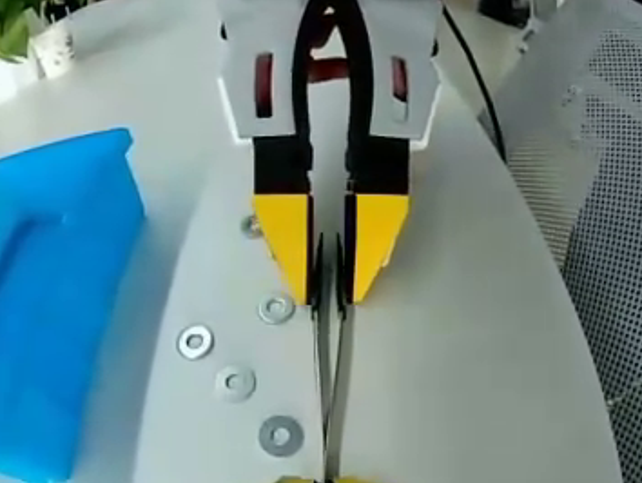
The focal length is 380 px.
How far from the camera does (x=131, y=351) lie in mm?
145

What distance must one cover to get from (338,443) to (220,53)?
42.3 cm

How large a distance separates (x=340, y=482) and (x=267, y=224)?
0.309 feet

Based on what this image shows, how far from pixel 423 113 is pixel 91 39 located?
0.761 meters

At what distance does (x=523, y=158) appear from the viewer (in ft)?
0.870

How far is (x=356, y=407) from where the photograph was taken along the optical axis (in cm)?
13.1

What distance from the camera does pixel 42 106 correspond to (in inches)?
14.17

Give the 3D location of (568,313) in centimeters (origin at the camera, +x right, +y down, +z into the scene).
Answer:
(12.4, 3.1, 16.0)

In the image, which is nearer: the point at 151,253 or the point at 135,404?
the point at 135,404

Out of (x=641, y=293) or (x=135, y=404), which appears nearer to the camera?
(x=135, y=404)

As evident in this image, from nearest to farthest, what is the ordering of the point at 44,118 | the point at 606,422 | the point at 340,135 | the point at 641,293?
the point at 606,422 < the point at 641,293 < the point at 340,135 < the point at 44,118

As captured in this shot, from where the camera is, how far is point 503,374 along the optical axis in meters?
0.139

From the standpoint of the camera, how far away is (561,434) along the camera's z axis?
11.9 centimetres

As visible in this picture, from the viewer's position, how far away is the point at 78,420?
12.0 cm

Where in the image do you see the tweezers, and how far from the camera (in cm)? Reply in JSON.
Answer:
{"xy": [323, 393], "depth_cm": 13.5}

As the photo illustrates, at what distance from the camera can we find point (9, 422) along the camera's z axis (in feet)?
0.255

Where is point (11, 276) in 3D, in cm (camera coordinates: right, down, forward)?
(-18.3, 1.2, 17.3)

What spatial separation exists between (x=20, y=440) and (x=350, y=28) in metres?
0.188
